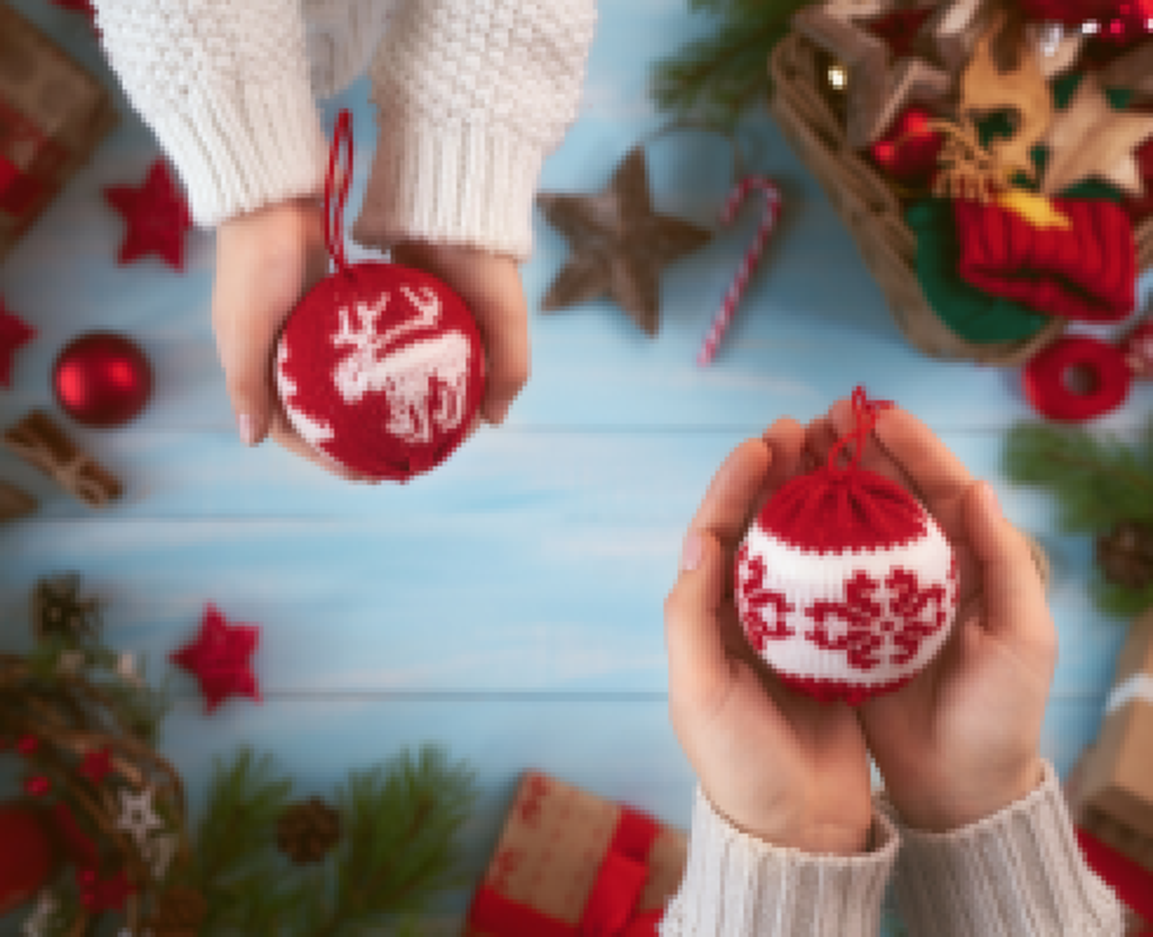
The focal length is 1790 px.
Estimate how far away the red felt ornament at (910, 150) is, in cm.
79.0
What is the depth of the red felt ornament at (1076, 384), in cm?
85.9
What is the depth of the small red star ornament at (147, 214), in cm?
84.6
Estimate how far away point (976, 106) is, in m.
0.80
